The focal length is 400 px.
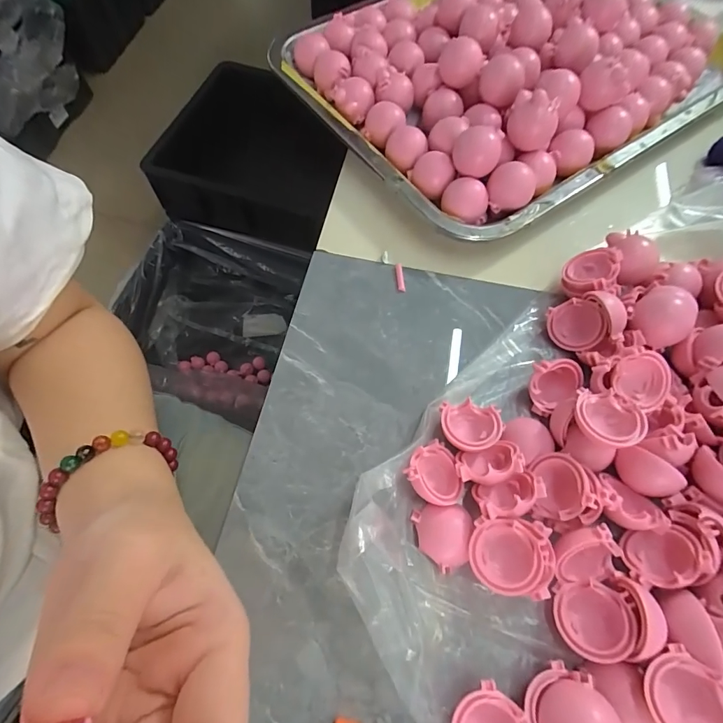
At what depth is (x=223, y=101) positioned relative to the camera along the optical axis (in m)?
0.934

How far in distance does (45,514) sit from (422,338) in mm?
217

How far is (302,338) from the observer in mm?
236

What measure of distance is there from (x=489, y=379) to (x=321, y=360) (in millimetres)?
96

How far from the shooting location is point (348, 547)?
16.8 centimetres

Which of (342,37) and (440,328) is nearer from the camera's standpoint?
(440,328)

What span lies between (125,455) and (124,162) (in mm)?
1578

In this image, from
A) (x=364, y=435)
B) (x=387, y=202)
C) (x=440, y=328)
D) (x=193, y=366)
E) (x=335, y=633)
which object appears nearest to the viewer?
(x=335, y=633)

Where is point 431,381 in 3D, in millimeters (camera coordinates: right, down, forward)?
(40, 11, 227)

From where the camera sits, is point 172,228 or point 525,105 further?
point 172,228

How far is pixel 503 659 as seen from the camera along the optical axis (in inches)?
6.72

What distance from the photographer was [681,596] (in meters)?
0.166

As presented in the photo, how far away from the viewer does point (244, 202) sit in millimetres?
826

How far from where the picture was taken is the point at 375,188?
0.274 metres

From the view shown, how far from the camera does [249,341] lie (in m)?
0.916

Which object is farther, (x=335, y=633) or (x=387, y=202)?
(x=387, y=202)

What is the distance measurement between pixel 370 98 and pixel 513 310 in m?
0.190

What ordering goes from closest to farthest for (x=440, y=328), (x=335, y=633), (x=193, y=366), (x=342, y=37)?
(x=335, y=633) → (x=440, y=328) → (x=342, y=37) → (x=193, y=366)

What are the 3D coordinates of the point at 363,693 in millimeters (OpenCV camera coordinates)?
(1, 138, 166)

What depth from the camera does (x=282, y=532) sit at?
19.2 cm

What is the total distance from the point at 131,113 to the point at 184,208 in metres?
0.814

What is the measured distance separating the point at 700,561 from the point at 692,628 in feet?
0.086

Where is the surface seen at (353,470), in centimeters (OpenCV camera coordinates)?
(-0.4, 5.6, 20.5)
